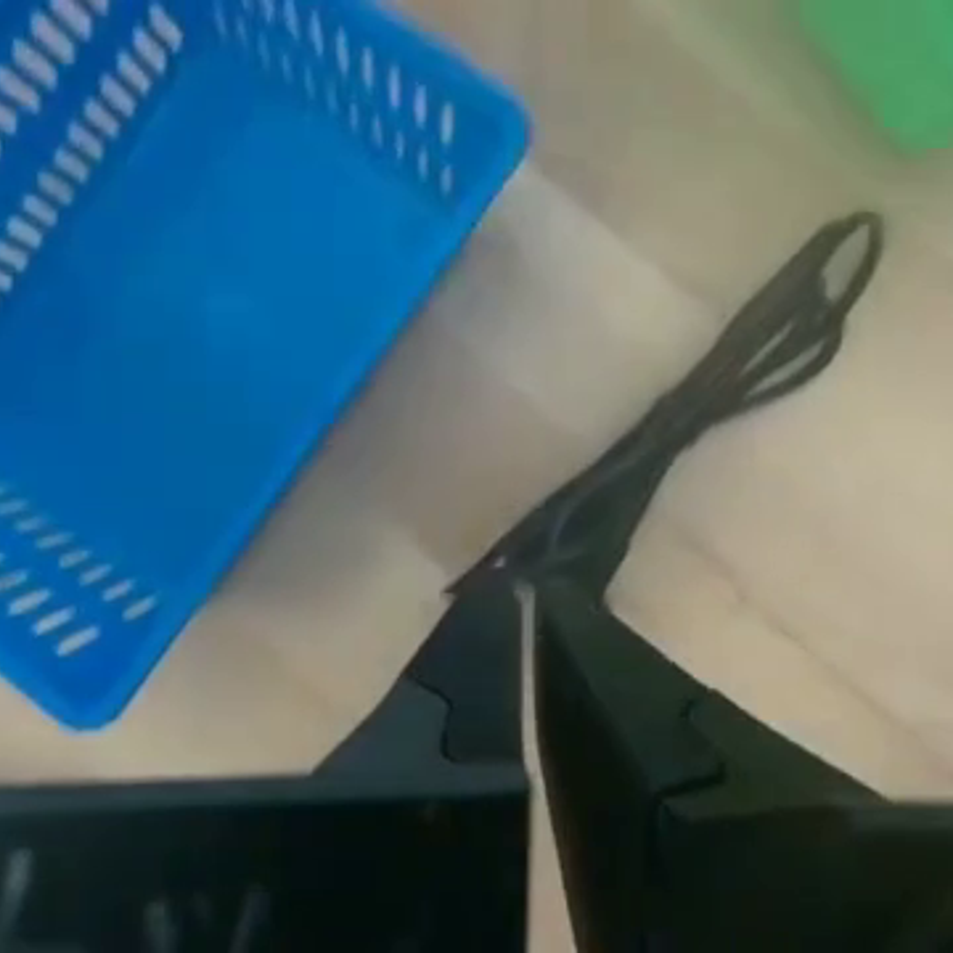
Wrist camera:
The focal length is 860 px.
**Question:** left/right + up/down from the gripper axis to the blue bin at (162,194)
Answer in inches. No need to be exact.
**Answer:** It's 4 in to the left and 2 in up.

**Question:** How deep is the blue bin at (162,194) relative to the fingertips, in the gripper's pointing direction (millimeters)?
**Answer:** The blue bin at (162,194) is 141 mm ahead.

